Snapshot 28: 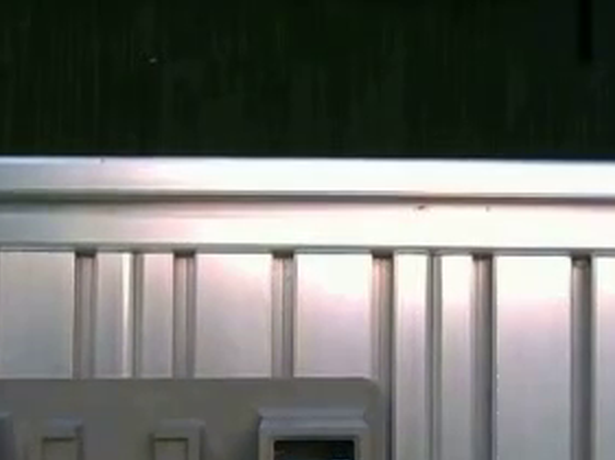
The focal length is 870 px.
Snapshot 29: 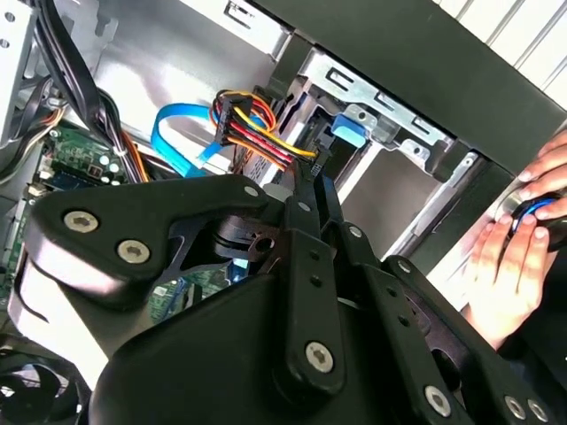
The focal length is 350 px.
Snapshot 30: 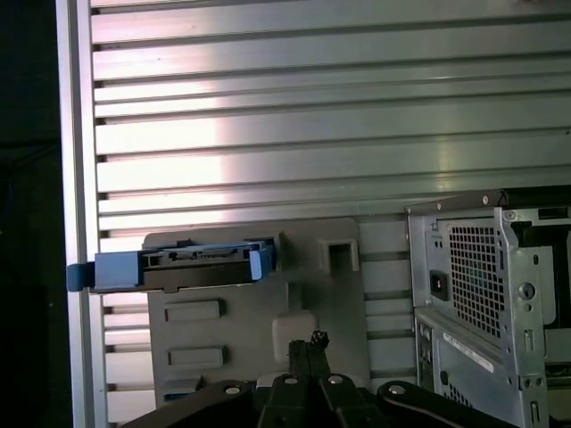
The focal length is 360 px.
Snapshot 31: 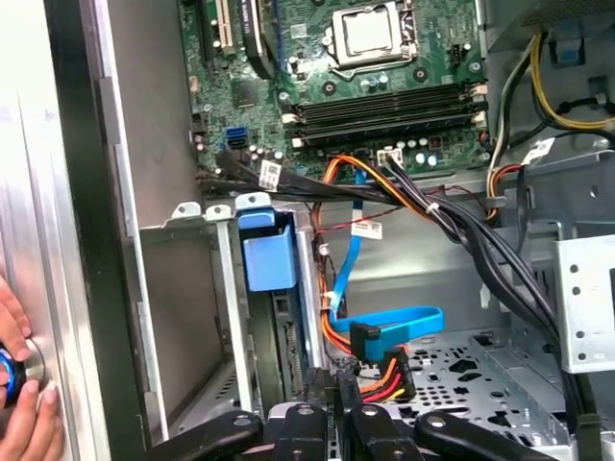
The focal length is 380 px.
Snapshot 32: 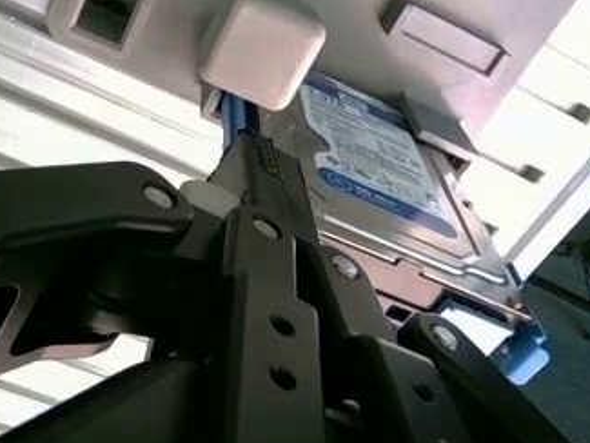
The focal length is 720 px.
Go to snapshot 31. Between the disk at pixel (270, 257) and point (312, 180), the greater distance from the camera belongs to point (312, 180).
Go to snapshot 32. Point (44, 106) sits 352 mm from the camera.
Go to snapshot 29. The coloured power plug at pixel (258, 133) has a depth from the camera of 171 mm.
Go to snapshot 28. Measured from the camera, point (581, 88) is 1179 mm away.
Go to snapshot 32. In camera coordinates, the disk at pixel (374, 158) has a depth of 289 mm.
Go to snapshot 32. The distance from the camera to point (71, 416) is 75 mm.
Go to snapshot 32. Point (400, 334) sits 125 mm from the camera.
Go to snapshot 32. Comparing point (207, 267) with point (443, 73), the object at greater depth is point (443, 73).
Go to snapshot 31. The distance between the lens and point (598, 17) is 273 mm.
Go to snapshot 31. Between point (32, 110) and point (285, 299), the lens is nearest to point (285, 299).
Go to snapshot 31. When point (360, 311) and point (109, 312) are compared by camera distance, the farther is point (360, 311).
